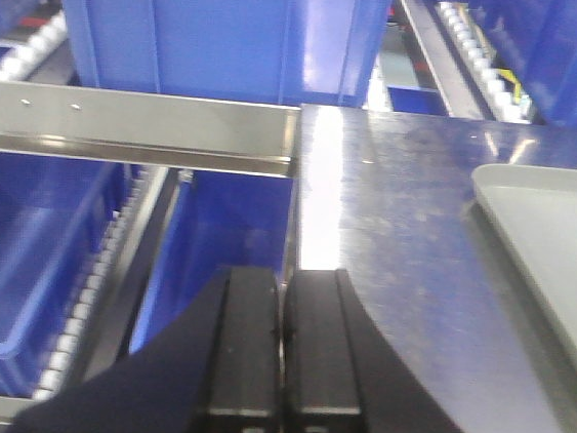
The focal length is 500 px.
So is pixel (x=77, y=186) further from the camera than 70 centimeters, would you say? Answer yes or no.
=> Yes
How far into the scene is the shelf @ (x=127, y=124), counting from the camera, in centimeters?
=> Depth: 56.4 centimeters.
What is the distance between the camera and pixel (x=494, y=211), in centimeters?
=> Around 35.3 centimeters.
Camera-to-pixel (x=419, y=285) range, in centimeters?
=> It's roughly 31.4 centimeters from the lens.
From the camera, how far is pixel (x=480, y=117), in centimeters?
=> Depth: 55.9 centimeters.
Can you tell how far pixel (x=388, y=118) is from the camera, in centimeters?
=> 51.9 centimeters or so.
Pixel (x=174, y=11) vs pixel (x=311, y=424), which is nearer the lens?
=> Should be pixel (x=311, y=424).
